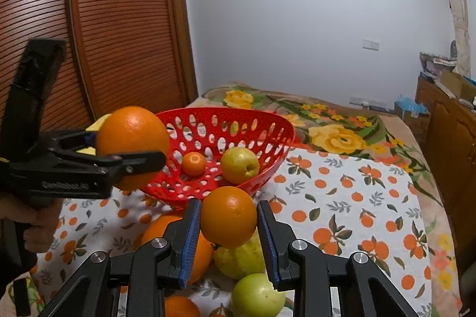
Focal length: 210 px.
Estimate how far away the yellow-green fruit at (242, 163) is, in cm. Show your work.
Actual span ≈ 5.6 cm
Opposite edges: (222, 171), (257, 158)
Span in pixels = √((257 - 222)² + (171 - 158)²) = 37 px
Depth = focal length × actual span / span in pixels = 210 × 5.6 / 37 = 31.8 cm
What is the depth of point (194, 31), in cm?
212.6
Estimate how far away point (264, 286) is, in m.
0.147
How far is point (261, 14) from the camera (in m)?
1.743
